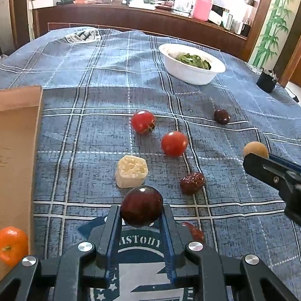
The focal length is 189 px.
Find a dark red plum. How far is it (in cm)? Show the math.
Location: (142, 205)
Edge pixels: (120, 206), (163, 206)
Size in the image = 163 - 120 = 43 px
True size ~ 2.6 cm
Depth = focal length * true size / size in the image = 189 * 2.6 / 43 = 11.4 cm
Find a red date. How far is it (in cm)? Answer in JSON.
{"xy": [192, 183], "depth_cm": 19.9}
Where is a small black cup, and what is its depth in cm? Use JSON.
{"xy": [266, 82], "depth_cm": 42.9}
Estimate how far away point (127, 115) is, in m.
0.274
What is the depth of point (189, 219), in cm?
19.0
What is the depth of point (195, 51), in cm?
39.2
